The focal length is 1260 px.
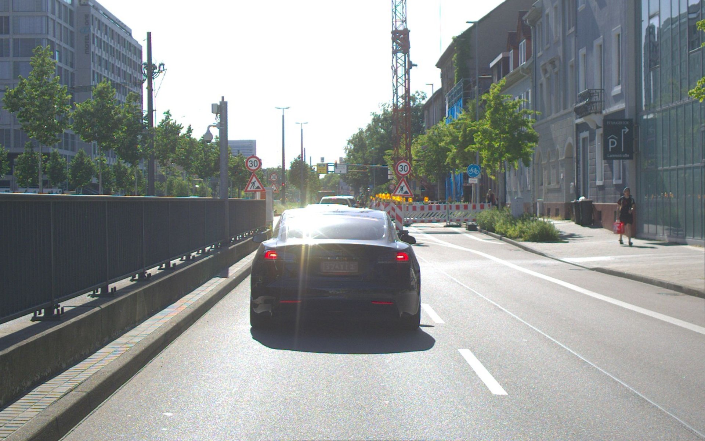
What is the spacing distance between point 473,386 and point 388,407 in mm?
1218

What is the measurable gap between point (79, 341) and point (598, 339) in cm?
659

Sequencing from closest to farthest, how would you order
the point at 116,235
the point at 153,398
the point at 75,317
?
the point at 153,398, the point at 75,317, the point at 116,235

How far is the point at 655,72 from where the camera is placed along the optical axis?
45.2 meters

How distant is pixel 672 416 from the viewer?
9.26 meters

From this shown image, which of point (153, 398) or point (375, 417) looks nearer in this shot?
point (375, 417)

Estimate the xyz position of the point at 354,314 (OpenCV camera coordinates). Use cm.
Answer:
(4, 105, 1354)

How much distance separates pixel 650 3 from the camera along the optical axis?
46.6 meters

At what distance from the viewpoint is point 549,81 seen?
229 ft

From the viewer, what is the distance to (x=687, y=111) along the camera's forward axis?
40958mm

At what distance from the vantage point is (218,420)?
872cm

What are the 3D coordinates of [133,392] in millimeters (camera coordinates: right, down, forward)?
(-1699, 1375, 9858)

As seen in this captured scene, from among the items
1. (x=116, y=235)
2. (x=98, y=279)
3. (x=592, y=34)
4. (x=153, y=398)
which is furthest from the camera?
(x=592, y=34)

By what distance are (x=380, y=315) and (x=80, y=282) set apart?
370 centimetres

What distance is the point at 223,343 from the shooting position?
13234 mm

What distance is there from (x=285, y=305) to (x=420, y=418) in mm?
4326

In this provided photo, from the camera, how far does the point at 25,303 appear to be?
9093 millimetres

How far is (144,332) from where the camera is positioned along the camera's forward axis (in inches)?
503

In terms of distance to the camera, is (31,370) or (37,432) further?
(31,370)

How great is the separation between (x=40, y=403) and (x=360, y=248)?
578 centimetres

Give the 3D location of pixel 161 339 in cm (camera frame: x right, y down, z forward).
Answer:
(-182, 118, 1216)

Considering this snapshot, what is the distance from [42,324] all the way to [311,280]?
13.5ft
